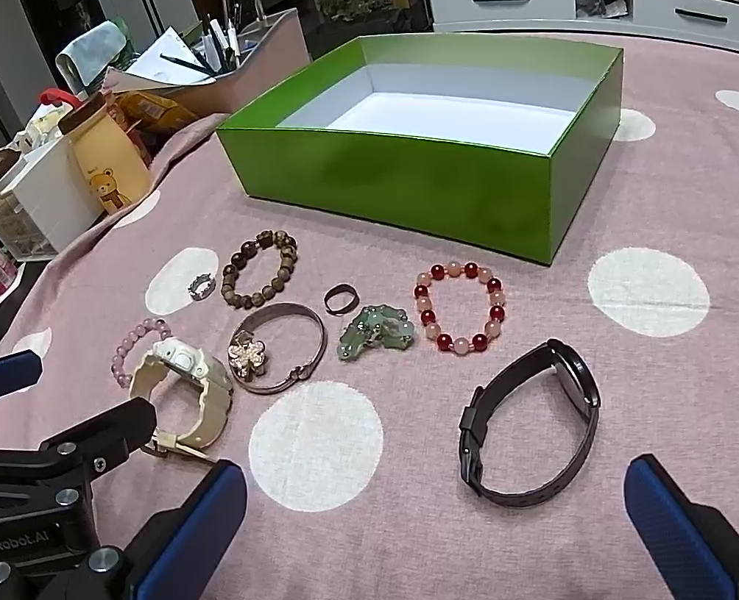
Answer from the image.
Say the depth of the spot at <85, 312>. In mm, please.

Approx. 358 millimeters.

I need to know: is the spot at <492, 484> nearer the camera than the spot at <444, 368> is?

Yes.

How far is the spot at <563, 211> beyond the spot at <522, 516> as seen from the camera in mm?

Approx. 76 millimeters.

